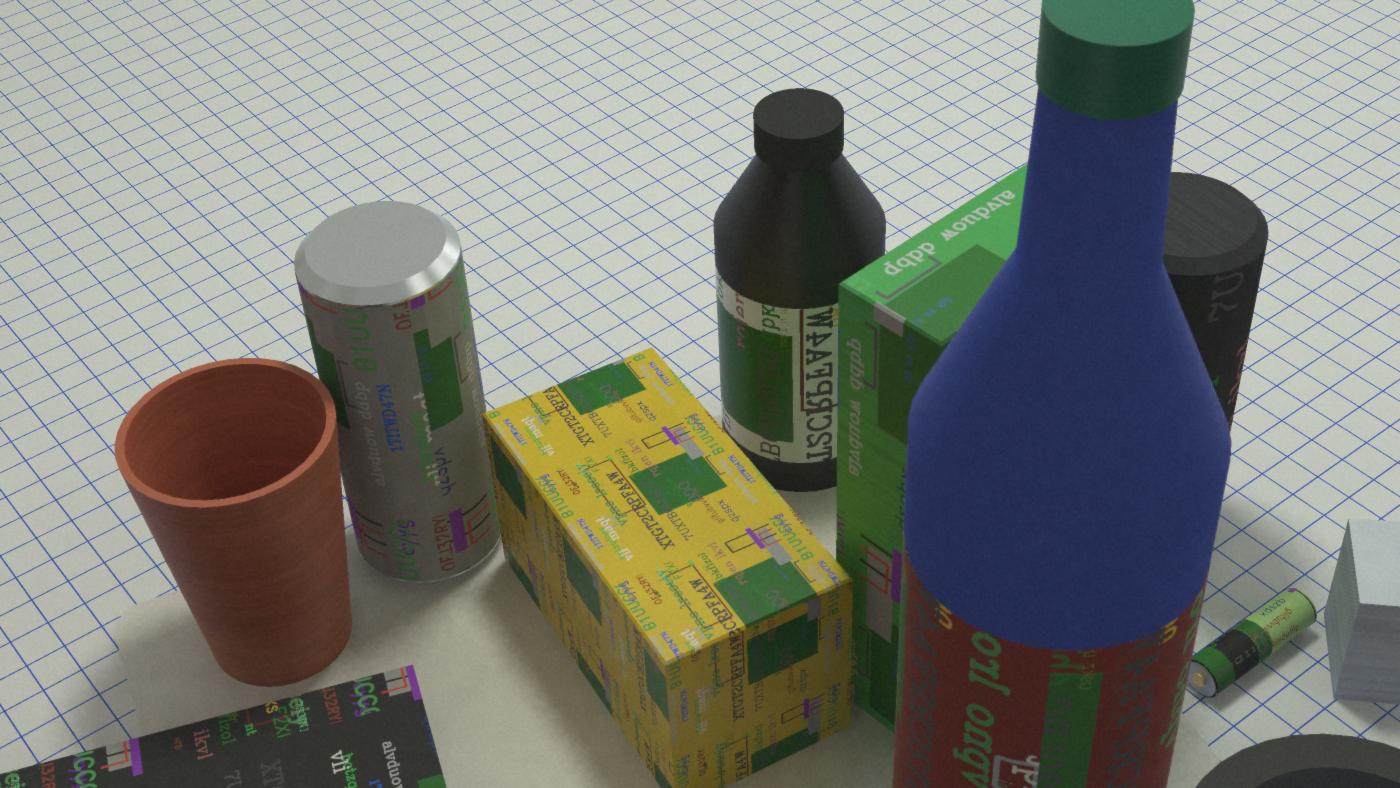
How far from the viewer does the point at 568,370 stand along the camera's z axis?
2.530 feet

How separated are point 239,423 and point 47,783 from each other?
12.9cm

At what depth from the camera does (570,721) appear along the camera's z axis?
2.093 ft

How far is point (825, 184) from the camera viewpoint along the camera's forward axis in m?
0.641

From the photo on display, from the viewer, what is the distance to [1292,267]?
0.801 metres

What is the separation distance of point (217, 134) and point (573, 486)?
0.375 metres

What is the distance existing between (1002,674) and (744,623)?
11.9 cm

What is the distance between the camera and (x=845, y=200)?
0.646 metres

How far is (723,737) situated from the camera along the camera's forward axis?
59.8 centimetres

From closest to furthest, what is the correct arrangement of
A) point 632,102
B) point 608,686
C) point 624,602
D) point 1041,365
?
point 1041,365 → point 624,602 → point 608,686 → point 632,102

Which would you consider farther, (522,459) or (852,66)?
(852,66)

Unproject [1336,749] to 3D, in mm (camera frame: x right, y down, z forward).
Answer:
(193, 108, 588)

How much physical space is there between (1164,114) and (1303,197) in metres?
0.478

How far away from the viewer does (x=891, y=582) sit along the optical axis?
58.4 centimetres

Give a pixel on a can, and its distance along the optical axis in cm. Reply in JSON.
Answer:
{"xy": [402, 386], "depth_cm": 62.1}

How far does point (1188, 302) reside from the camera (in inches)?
23.64

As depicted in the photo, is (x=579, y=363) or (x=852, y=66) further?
(x=852, y=66)

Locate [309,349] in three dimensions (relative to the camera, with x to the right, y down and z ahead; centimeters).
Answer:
(-15.9, -1.8, 78.7)

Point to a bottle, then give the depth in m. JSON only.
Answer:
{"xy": [789, 286], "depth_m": 0.649}
